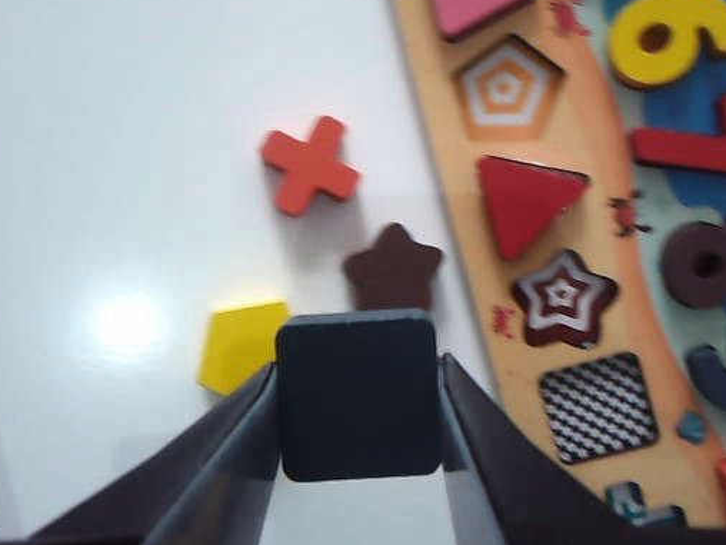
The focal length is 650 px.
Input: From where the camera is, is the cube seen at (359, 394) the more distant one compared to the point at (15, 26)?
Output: No.
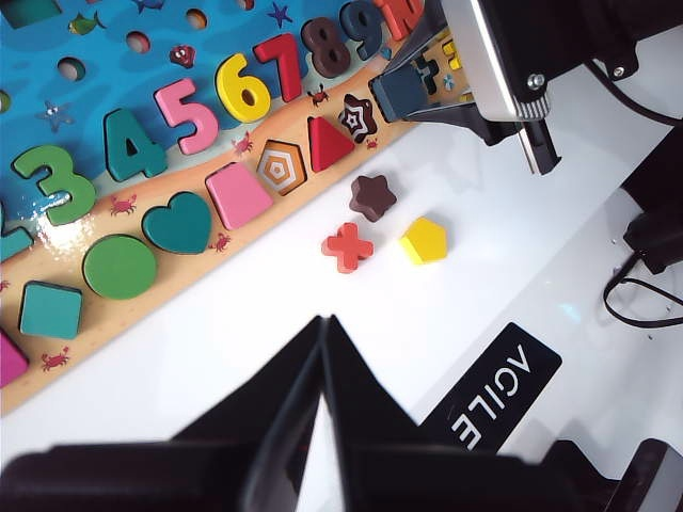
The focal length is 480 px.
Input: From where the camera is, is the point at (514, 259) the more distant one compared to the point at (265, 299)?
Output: Yes.
